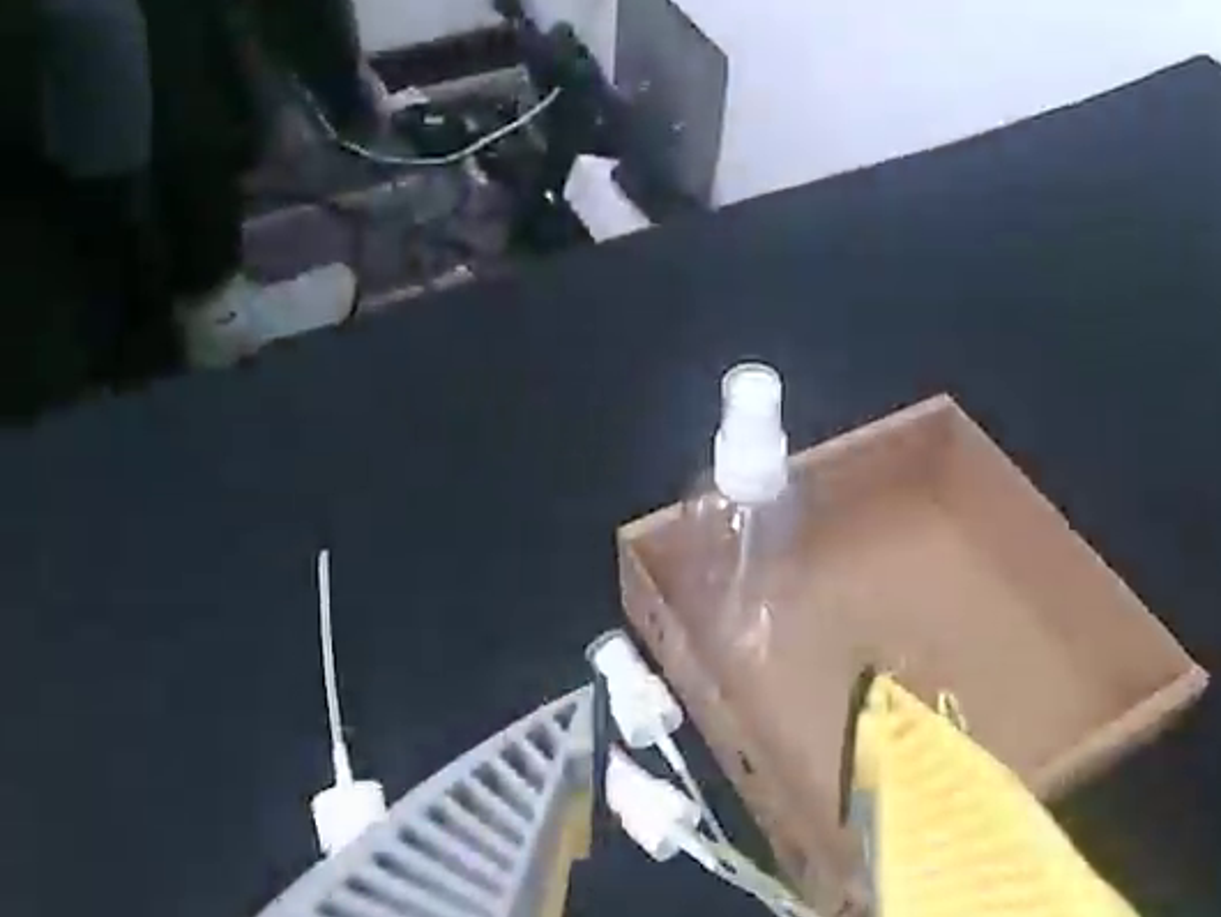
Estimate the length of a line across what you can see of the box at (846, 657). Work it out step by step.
Real size: about 16.7 cm
Opposite edges: (707, 743), (1066, 522)
Apparent size = sqrt((1066 - 707)^2 + (743 - 522)^2) = 422 px
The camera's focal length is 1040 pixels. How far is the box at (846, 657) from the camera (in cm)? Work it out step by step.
Depth = focal length * real size / apparent size = 1040 * 16.7 / 422 = 41.2 cm
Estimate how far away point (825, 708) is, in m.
0.414
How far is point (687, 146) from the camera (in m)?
1.347
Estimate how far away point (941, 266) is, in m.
0.563
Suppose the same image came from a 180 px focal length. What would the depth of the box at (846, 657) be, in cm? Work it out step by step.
Depth = focal length * real size / apparent size = 180 * 16.7 / 422 = 7.1 cm
